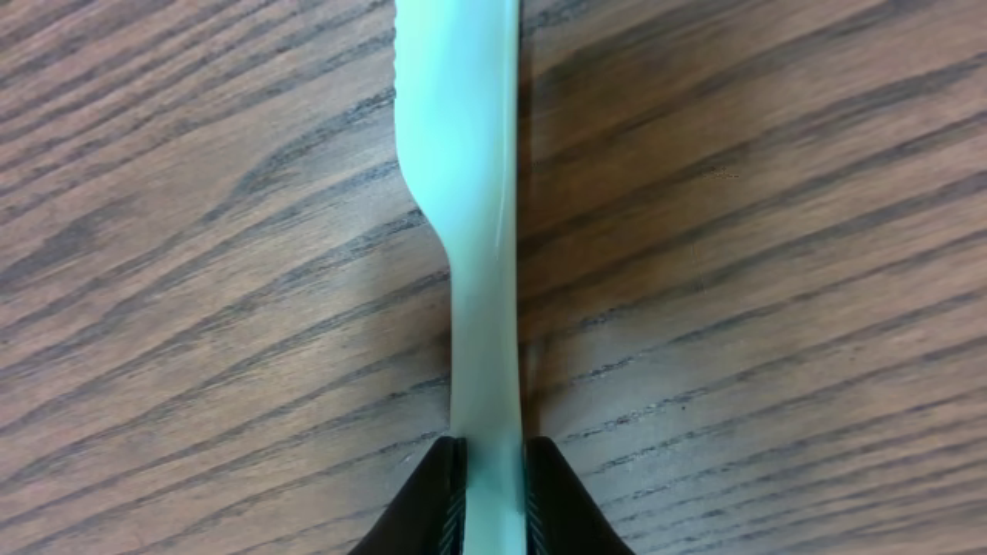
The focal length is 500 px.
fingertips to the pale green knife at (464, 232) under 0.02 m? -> No
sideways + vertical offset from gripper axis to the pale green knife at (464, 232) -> 0.004 m to the left / 0.042 m up
